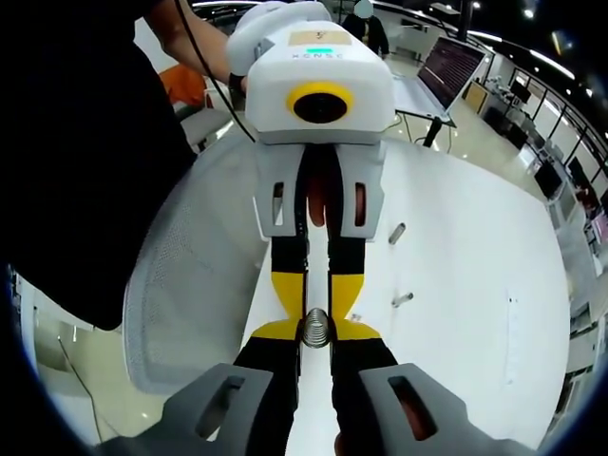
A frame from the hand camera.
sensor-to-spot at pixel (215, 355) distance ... 10.1 inches
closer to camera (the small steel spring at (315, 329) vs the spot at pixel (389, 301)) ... The small steel spring at (315, 329)
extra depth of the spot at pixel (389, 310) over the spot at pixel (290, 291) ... 7.0 inches
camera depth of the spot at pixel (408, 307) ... 11.9 inches
